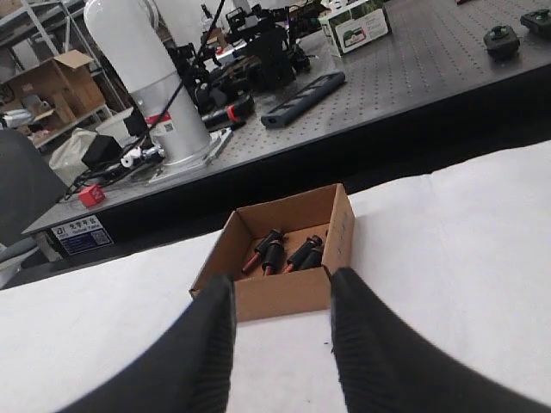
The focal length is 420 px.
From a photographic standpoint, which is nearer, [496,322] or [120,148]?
[496,322]

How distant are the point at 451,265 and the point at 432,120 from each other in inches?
11.10

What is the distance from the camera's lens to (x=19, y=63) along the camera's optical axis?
12.835ft

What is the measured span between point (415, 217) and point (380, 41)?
0.758m

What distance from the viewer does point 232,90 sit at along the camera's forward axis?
1152 mm

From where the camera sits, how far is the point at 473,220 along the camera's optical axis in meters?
0.428

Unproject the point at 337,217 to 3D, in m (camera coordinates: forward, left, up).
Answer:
(0.456, -0.063, -0.032)

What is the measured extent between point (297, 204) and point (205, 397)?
47.2cm

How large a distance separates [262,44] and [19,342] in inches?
32.64

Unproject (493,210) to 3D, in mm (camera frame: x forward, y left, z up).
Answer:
(429, -218, -23)

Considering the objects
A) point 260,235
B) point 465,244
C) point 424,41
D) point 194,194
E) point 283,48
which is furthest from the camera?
point 283,48

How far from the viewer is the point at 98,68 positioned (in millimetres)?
3860

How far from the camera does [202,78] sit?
1173 mm

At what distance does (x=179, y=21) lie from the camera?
4.389 m

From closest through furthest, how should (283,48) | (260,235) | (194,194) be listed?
(260,235)
(194,194)
(283,48)

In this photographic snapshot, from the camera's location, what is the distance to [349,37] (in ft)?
3.688

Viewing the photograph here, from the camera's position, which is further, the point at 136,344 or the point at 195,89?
the point at 195,89

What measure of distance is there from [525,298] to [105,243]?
73.5 centimetres

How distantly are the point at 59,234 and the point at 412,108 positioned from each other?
0.705 metres

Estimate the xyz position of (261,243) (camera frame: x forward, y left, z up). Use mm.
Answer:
(523, 22, -70)

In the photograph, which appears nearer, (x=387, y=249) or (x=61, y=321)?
(x=387, y=249)

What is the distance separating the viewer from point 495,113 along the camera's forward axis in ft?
1.900

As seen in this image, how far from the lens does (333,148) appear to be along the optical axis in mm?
661
